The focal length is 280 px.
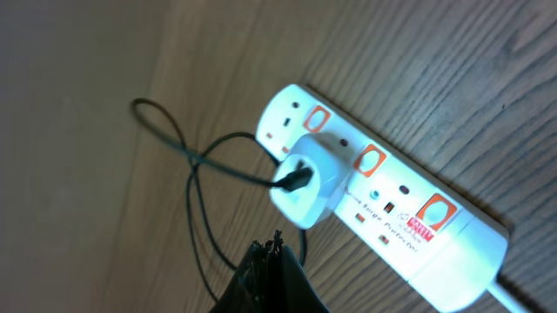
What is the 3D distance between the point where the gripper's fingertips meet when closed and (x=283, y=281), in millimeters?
29

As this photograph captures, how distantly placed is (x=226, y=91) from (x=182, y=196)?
18.9 cm

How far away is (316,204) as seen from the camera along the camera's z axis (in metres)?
0.203

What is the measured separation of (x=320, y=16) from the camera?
244mm

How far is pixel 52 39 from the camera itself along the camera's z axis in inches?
13.35

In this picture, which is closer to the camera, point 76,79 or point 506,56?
point 506,56

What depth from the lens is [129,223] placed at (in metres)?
0.585

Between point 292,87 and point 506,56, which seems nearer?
point 506,56

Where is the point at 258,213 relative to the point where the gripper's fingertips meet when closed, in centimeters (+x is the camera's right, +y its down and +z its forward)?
(-1.9, 3.2, 23.0)

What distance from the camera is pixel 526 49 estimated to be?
0.533ft

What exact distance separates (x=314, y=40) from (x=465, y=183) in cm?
16.5

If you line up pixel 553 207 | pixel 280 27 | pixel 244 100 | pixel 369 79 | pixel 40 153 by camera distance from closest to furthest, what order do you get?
pixel 553 207, pixel 369 79, pixel 280 27, pixel 244 100, pixel 40 153

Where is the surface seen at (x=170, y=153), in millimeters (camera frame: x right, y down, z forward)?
(-164, -2, 438)

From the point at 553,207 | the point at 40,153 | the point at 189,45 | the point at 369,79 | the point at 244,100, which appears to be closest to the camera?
the point at 553,207

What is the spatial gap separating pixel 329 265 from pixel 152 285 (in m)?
0.425

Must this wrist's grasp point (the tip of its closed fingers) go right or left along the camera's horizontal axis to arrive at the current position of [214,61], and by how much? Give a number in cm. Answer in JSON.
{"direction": "left", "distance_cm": 7.5}

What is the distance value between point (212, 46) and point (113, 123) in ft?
0.789

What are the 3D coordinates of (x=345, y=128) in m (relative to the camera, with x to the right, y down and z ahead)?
(0.054, -0.021, 0.220)

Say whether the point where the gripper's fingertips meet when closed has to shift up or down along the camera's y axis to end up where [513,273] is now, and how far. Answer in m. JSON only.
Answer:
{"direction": "down", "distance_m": 0.041}

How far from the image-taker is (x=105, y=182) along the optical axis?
53.2 centimetres

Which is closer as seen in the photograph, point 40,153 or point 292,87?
point 292,87

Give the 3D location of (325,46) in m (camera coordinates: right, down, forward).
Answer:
(0.043, -0.094, 0.245)

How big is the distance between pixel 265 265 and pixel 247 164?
0.256 m

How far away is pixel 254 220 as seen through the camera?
332mm

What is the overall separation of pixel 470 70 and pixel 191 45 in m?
0.318

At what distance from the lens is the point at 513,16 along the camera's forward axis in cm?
16.4

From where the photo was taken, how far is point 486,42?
6.83 inches
